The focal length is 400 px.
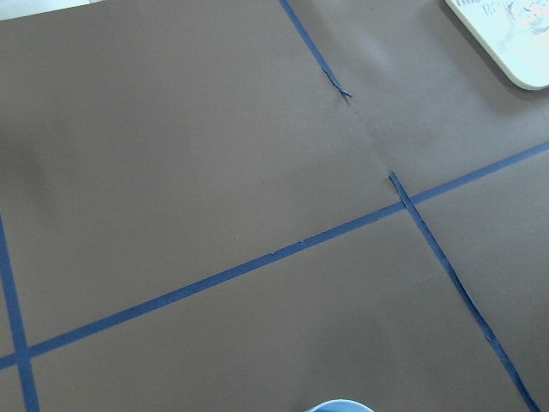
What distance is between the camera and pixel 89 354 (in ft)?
1.12

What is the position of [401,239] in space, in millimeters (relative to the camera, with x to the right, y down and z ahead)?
(135, 34, 428)

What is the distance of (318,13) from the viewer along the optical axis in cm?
55.4

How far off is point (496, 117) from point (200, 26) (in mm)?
403

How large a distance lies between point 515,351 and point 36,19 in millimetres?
654

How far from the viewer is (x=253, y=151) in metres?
0.45

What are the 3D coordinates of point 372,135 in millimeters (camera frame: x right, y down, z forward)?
(118, -88, 481)

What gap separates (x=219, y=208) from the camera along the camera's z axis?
415 mm

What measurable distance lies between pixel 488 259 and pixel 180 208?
1.096 ft

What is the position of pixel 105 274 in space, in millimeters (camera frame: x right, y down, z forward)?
(-159, 62, 373)

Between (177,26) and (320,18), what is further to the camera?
(320,18)

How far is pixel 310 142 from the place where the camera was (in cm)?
46.4

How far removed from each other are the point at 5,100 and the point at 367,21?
0.47m

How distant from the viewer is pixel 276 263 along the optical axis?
0.40 meters

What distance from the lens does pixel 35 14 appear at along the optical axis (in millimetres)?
488

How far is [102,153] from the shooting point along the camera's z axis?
0.42 meters

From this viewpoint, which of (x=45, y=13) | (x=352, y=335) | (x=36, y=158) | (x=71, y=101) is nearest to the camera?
(x=352, y=335)

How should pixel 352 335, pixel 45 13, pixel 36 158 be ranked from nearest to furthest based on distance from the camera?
pixel 352 335, pixel 36 158, pixel 45 13

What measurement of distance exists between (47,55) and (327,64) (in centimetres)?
33.8

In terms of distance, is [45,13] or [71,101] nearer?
[71,101]

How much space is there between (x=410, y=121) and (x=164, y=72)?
30.7 cm

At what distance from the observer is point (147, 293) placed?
37.0cm

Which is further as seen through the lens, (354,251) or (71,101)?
(71,101)
